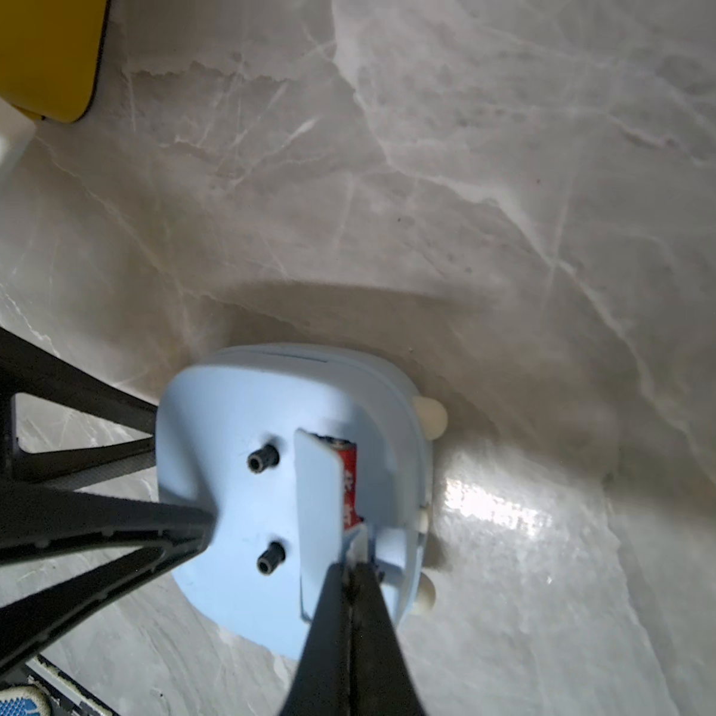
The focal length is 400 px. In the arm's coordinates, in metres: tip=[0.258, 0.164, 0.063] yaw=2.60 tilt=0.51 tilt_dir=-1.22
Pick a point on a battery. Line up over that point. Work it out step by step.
Battery: at (346, 451)
Spot straight below the gripper: (373, 546)
Gap right in the picture ≈ -0.007 m
Gap up in the picture ≈ 0.025 m
Picture right, in the arm's axes = (cos(yaw), sin(yaw)) = (cos(2.60), sin(2.60)) = (-0.857, 0.516)
Picture up, in the arm's axes = (-sin(yaw), cos(yaw)) = (-0.516, -0.857)
Move = gap right × picture right + gap up × picture up = -0.007 × (-0.857, 0.516) + 0.025 × (-0.516, -0.857) = (-0.007, -0.025) m
New position = tip + move = (0.258, 0.164) + (-0.007, -0.025) = (0.251, 0.139) m
Distance to move = √((-0.007)² + (-0.025)²) = 0.026 m
Lined up to begin with (within 0.02 m)? 0.026 ≥ 0.02, so no
